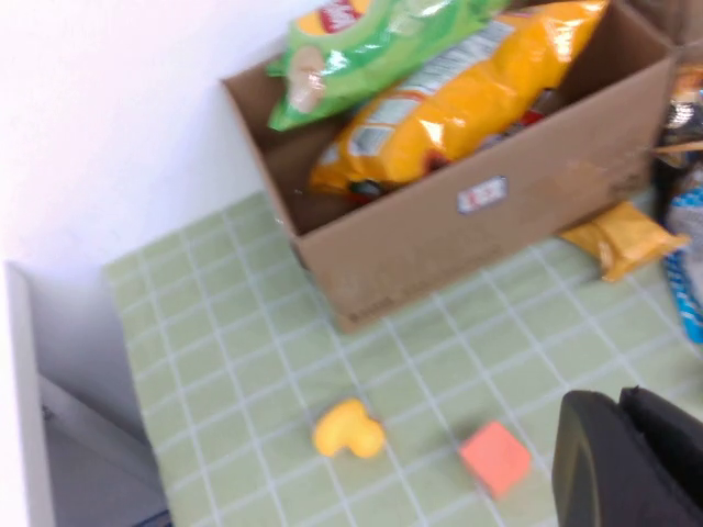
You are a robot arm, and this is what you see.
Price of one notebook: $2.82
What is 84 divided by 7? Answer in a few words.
12
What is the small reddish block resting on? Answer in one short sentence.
The reddish block is on the green checked surface.
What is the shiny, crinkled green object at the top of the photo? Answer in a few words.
A snack bag
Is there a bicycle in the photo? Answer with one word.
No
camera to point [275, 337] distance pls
60.5 cm.
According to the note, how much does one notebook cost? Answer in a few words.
$2.82
